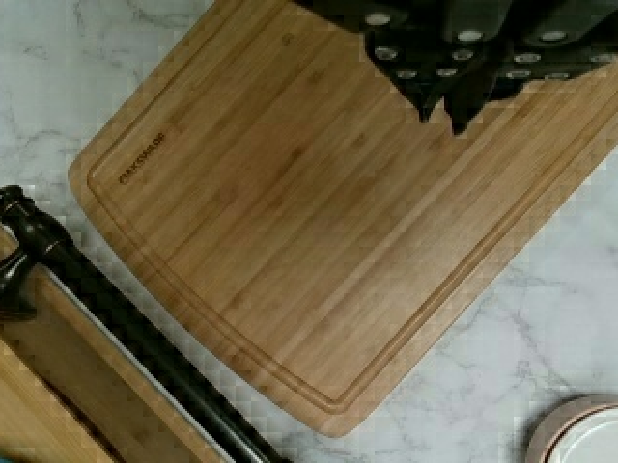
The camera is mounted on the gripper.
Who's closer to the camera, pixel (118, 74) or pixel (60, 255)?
pixel (60, 255)
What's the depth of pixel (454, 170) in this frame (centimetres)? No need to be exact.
44
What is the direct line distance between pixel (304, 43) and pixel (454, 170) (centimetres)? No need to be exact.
15
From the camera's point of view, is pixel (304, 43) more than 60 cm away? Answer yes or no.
No
